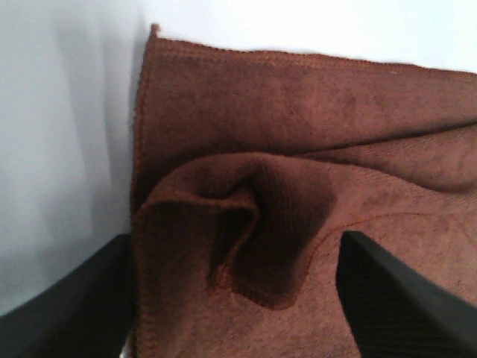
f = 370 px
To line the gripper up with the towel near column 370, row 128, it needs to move 6.7 centimetres right.
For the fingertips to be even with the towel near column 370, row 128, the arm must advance 7.4 centimetres.
